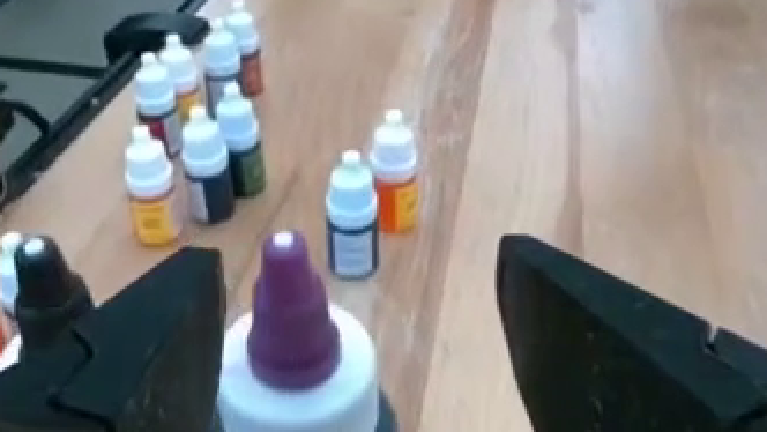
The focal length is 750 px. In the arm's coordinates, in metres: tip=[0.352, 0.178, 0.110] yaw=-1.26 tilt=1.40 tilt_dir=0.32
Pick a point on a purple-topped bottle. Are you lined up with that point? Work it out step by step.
Purple-topped bottle: at (289, 377)
Where the gripper would land if lowered vertically: (370, 366)
Gap right in the picture ≈ -0.013 m
Gap up in the picture ≈ -0.004 m
Picture right, in the arm's axes = (cos(yaw), sin(yaw)) = (cos(-1.26), sin(-1.26)) = (0.306, -0.952)
Picture up, in the arm's axes = (-sin(yaw), cos(yaw)) = (0.952, 0.306)
Move = gap right × picture right + gap up × picture up = -0.013 × (0.306, -0.952) + (-0.004) × (0.952, 0.306) = (-0.008, 0.011) m
Target = tip + move = (0.352, 0.178) + (-0.008, 0.011) = (0.344, 0.189) m
Length of the move = √((-0.008)² + 0.011²) = 0.014 m
Lined up (within 0.02 m)? 0.014 < 0.02, so yes
